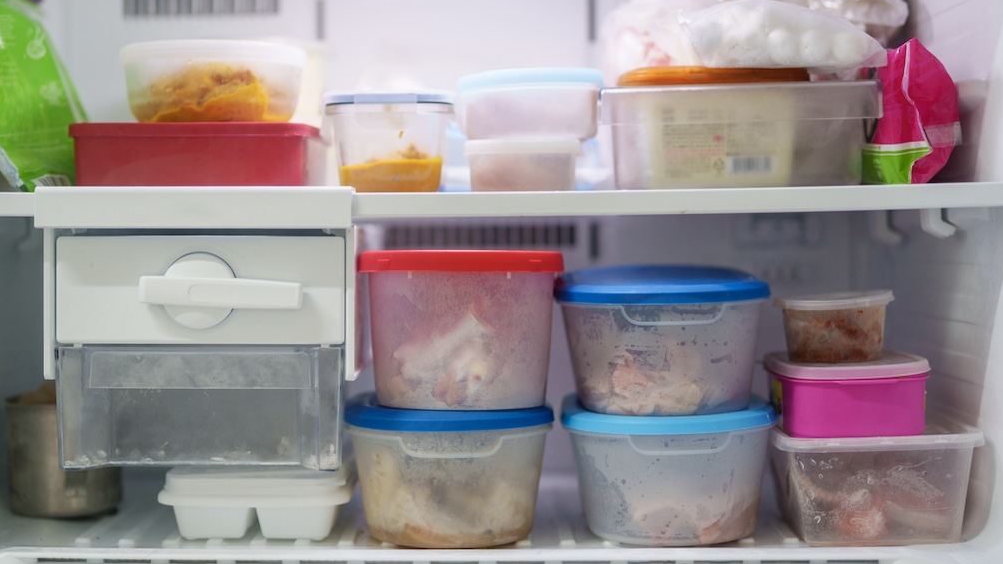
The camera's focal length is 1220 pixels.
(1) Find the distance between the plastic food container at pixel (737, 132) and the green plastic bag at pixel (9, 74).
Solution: approx 44.6 cm
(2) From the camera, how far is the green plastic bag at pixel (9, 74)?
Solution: 76.1 cm or so.
